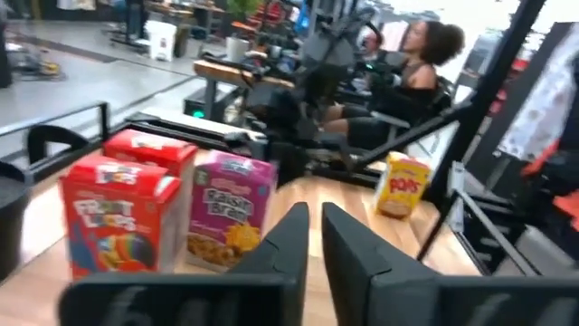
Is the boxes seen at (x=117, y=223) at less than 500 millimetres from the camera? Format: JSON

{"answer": true}

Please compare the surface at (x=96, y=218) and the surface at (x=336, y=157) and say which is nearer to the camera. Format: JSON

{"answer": "surface at (x=96, y=218)"}

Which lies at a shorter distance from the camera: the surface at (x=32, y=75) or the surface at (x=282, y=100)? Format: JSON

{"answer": "surface at (x=282, y=100)"}

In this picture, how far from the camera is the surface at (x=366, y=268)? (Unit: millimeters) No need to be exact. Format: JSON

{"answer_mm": 62}

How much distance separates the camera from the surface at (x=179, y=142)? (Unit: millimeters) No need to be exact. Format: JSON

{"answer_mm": 290}

